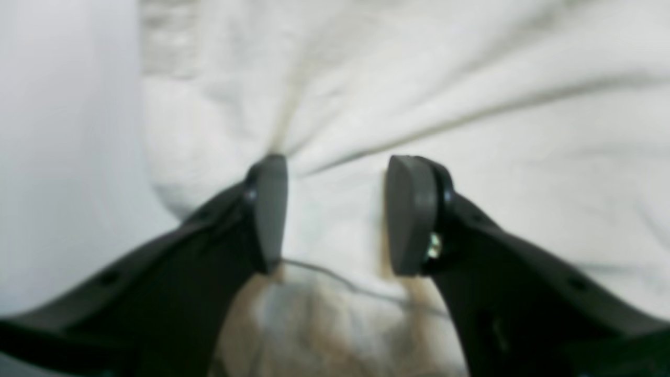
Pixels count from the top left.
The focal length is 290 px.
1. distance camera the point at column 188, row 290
7.1 centimeters
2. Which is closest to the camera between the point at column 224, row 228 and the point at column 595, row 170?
the point at column 224, row 228
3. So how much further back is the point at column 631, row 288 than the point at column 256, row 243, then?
5.4 centimeters
